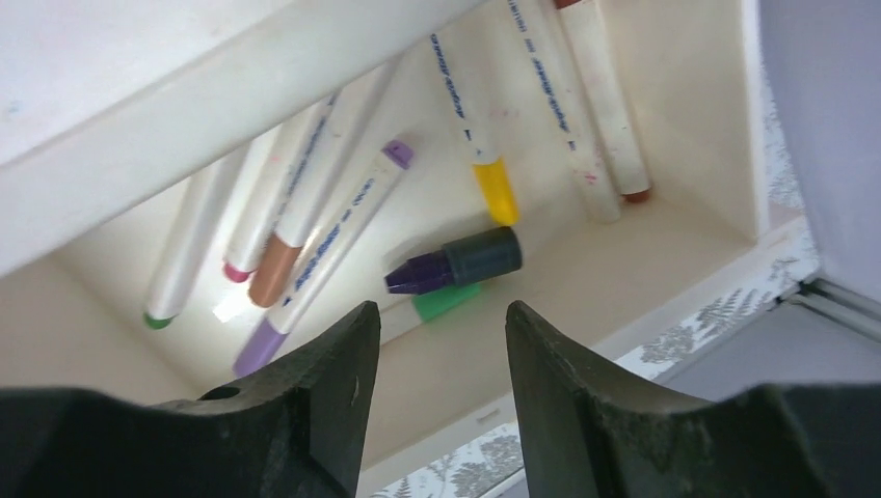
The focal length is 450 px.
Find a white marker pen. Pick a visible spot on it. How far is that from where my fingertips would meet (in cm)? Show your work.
Where the fingertips would meet: at (442, 309), depth: about 14.9 cm
White marker pen: at (325, 253), depth: about 17.9 cm
Forward = object depth - fingertip depth = 17.9 - 14.9 = 3.0 cm
Right of the fingertips: about -4.7 cm
Down from the fingertips: about -1.8 cm
Straight-line distance = sqrt(forward^2 + right^2 + down^2) = sqrt(3.0^2 + (-4.7)^2 + (-1.8)^2) = 5.9 cm
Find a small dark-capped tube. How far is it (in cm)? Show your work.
Position in the image: (481, 256)
Edge pixels: (386, 285), (518, 245)
Apparent size = sqrt((518 - 386)^2 + (285 - 245)^2) = 138 px
Actual size: about 5.8 cm
Distance from the camera = focal length * actual size / apparent size = 450 * 5.8 / 138 = 18.9 cm
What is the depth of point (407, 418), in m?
0.169
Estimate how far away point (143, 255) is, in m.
0.167
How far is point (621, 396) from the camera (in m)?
0.070
